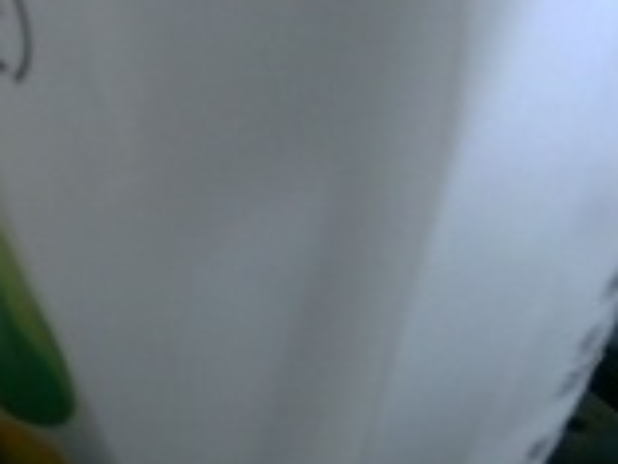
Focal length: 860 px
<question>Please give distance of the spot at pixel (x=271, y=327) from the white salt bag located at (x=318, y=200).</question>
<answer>10 mm</answer>
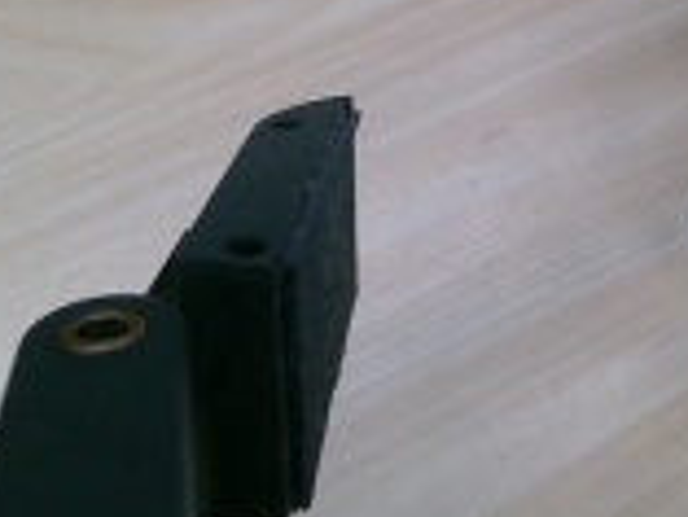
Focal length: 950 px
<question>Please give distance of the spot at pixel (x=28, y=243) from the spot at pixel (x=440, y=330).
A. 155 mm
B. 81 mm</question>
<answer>B</answer>
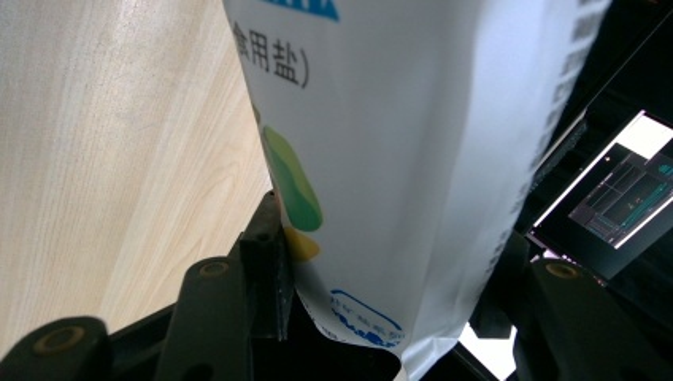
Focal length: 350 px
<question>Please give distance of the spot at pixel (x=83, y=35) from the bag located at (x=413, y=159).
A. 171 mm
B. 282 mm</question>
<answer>A</answer>
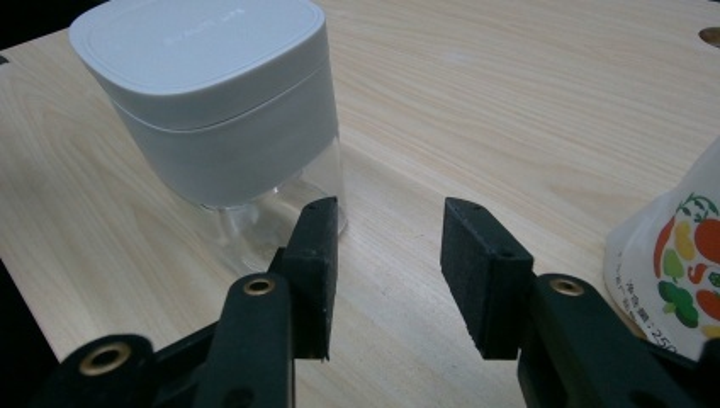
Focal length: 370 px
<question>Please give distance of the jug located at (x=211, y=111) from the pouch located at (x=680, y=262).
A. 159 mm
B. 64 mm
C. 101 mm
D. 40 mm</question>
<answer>A</answer>
